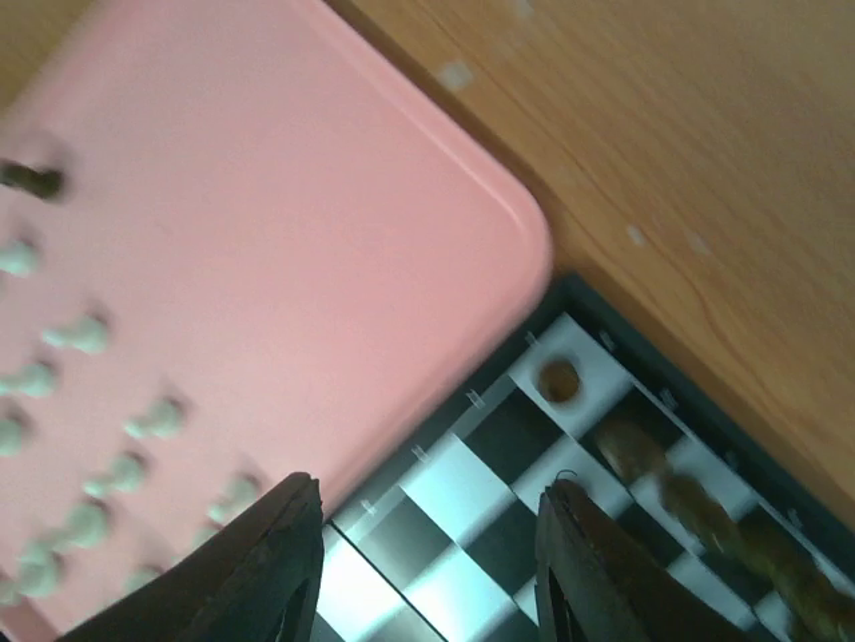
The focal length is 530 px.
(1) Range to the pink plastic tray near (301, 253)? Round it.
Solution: I'd estimate 23cm.
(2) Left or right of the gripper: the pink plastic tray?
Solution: Going by the photo, left.
